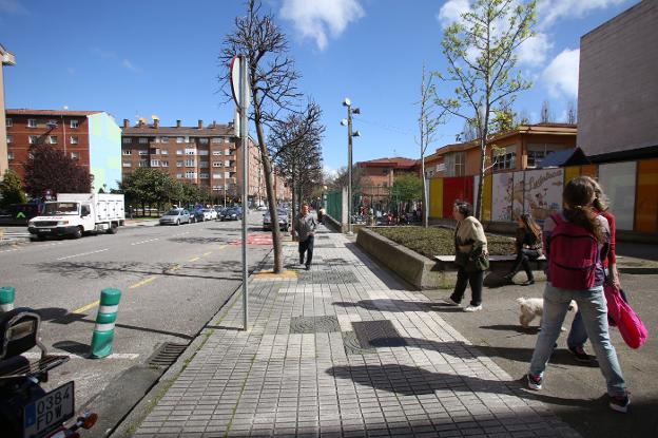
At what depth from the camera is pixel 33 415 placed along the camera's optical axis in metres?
2.17

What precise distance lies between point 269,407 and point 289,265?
809 cm

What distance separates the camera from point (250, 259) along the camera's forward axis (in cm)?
1362

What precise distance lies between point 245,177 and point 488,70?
6740 millimetres

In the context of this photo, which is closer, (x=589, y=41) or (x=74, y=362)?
(x=74, y=362)

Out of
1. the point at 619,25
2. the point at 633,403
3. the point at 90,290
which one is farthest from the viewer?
the point at 619,25

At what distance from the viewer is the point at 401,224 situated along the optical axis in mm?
26922

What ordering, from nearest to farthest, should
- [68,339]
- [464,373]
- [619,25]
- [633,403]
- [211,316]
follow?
[633,403] → [464,373] → [68,339] → [211,316] → [619,25]

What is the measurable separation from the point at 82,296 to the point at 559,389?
793cm

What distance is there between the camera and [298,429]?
305 cm

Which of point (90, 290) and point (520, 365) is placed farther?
point (90, 290)

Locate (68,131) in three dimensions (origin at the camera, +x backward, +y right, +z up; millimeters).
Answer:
(-63281, -39500, 13246)

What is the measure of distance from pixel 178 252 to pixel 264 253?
3.21m

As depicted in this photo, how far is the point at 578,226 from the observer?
3.37 metres

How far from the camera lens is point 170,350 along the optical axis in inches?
196

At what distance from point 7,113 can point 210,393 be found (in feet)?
265

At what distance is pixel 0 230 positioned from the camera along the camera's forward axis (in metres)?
20.9

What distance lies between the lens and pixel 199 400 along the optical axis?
3547mm

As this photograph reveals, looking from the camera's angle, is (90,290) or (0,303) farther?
(90,290)

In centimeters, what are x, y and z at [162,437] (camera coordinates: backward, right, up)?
(-298, -118, -155)

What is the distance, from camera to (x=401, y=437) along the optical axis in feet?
9.50

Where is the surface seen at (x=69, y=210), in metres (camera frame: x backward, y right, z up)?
(-22.56, -14.03, 0.46)

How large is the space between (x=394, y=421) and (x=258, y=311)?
12.1ft
